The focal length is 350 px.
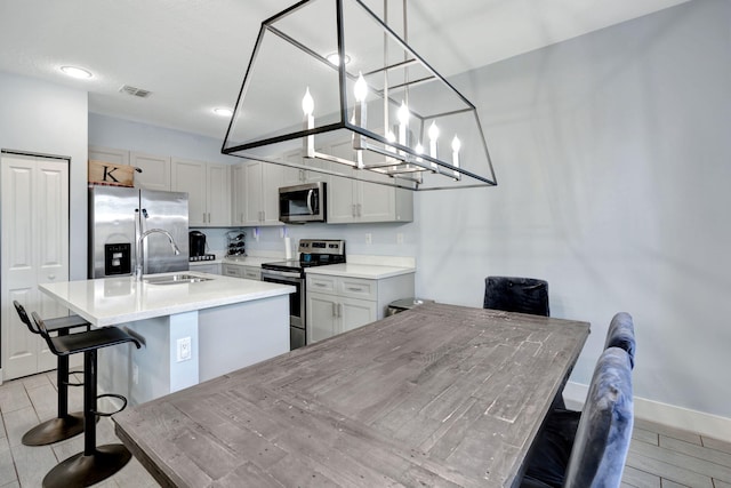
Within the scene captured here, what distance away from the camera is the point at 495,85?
3.00 meters

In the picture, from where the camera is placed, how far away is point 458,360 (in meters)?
1.39

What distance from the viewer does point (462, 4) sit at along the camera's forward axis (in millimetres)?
2193

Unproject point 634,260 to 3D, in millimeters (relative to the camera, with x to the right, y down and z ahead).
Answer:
(1854, 110, 2422)

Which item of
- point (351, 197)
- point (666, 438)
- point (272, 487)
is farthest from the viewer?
point (351, 197)

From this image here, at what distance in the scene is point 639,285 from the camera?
2.41 metres

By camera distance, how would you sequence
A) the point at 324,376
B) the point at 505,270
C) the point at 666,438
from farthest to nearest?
the point at 505,270, the point at 666,438, the point at 324,376

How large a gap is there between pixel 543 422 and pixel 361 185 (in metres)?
2.90

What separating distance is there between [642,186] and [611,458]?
2.33 meters

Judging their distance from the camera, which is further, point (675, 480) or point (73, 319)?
point (73, 319)

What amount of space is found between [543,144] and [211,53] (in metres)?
2.73

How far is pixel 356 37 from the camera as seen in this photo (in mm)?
2582

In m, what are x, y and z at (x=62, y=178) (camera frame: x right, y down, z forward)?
(-2.90, -0.62, 3.36)

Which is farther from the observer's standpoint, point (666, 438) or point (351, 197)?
point (351, 197)

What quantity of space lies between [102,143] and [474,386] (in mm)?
4792

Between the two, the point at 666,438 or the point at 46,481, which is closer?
the point at 46,481

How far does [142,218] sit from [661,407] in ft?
15.7

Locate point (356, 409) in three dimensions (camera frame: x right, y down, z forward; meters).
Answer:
(-0.02, 0.47, 1.00)

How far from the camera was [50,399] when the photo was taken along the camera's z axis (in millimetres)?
2729

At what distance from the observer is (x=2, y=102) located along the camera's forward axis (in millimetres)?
3061

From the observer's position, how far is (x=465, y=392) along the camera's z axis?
1.11 meters

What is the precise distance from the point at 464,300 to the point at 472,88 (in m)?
1.89

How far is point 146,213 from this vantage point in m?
3.77
